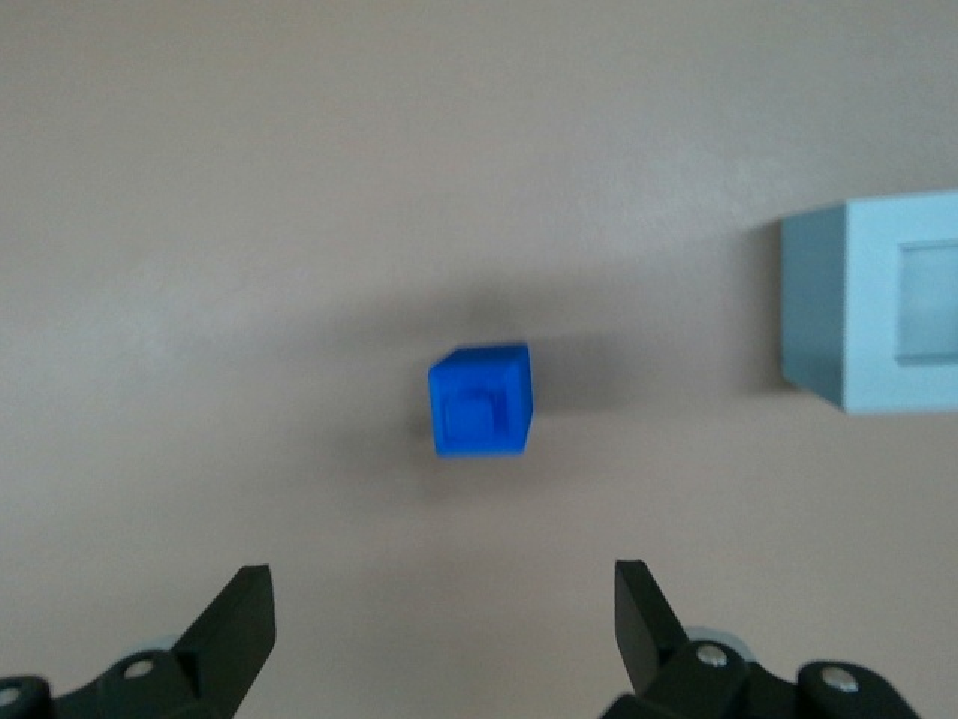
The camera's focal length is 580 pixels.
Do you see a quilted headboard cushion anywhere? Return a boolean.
False

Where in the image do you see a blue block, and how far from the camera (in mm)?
481,400, 277 mm

